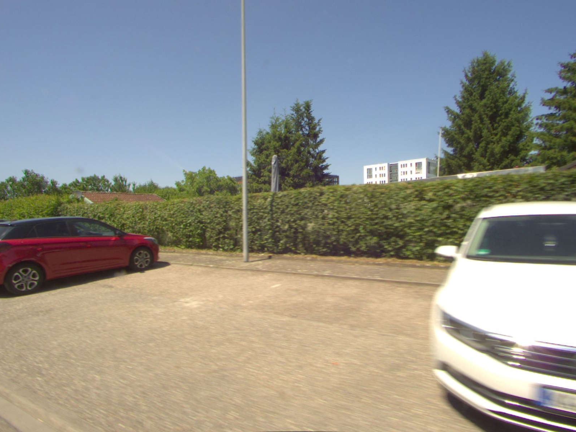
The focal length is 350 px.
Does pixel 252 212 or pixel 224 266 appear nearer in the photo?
pixel 224 266

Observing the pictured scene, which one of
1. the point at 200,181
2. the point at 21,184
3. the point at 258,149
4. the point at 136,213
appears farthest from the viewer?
the point at 200,181

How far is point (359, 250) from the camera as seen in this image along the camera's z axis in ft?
30.9

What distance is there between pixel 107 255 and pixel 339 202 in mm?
5852

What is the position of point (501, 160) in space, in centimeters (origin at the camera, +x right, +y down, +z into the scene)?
(1447, -364, 2364)

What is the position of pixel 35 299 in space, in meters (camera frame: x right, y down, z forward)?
(-4.67, 1.49, 6.66)

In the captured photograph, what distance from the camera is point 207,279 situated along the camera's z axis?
25.7 feet

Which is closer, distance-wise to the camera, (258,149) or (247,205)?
(247,205)

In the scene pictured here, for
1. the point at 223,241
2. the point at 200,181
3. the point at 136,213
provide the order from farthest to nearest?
the point at 200,181, the point at 136,213, the point at 223,241

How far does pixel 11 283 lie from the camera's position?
7.06 m

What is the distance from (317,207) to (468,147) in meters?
20.2

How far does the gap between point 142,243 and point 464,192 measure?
795 centimetres

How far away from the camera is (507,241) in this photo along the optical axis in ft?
13.4

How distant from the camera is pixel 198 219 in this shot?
1242 cm

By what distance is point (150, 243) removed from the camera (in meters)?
9.56

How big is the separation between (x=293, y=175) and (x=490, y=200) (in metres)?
24.7

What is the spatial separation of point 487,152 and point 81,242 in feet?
81.8

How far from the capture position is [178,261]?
34.2 feet

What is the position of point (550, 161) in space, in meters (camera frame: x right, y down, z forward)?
(13.32, -2.64, 17.61)

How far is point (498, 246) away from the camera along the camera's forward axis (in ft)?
13.6

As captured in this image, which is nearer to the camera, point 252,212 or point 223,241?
point 252,212

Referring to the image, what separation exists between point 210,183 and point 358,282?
42.7m

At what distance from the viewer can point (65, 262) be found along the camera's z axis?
25.9ft
